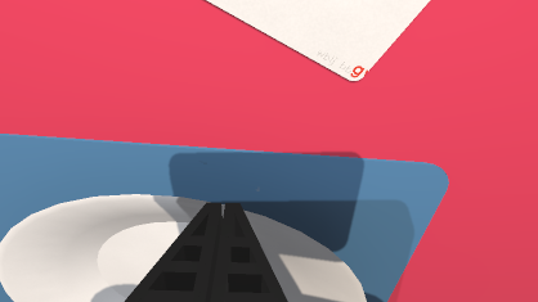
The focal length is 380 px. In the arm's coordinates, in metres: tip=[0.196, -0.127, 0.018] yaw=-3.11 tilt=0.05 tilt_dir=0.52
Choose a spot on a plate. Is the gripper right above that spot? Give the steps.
Plate: pixel (126, 237)
Going straight down, the gripper lands at: (237, 135)
Offset right in the image ~ -0.052 m
Offset up in the image ~ -0.060 m
Image right, in the arm's axes = (cos(yaw), sin(yaw)) = (cos(-3.11), sin(-3.11)) = (-1.000, -0.032)
Image up, in the arm's axes = (-sin(yaw), cos(yaw)) = (0.032, -1.000)
Move = offset right * image right + offset up * image up = -0.052 * (-1.000, -0.032) + (-0.060) * (0.032, -1.000) = (0.050, 0.062) m
Goal = tip + move = (0.196, -0.127) + (0.050, 0.062) = (0.246, -0.065) m
Distance to move = sqrt(0.050**2 + 0.062**2) = 0.080 m
Lined up (within 0.02 m)? 0.080 >= 0.02, so no
